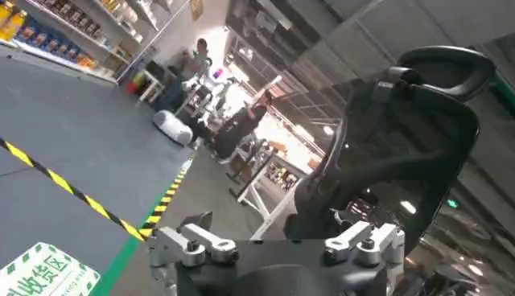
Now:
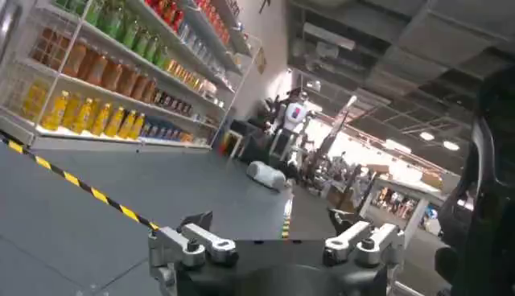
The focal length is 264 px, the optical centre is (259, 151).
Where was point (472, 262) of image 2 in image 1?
[302, 225]
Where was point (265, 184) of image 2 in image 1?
[170, 136]
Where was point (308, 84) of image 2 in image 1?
[241, 49]
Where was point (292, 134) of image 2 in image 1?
[209, 94]
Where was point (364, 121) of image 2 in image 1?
[282, 102]
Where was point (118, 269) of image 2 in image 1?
out of view
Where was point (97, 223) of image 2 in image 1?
out of view
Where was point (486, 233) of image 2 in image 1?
[317, 205]
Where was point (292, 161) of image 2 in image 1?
[203, 120]
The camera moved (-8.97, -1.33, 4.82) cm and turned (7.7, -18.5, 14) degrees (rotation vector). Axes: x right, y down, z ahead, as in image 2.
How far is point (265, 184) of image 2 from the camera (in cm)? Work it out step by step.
In image 1: (170, 136)
Lens distortion: small
Without the rotation = (170, 136) rotated by (-7.7, 18.5, -14) degrees = (261, 182)
Disparity in x = 261 - 265 = -4 px, too small to triangulate
Depth by eye ≈ 434.9 cm
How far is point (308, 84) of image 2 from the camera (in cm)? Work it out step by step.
In image 1: (241, 49)
Lens distortion: small
Without the rotation = (241, 49) rotated by (-7.7, 18.5, -14) degrees = (306, 83)
Disparity in x = 306 - 308 = -2 px, too small to triangulate
Depth by eye ≈ 713.4 cm
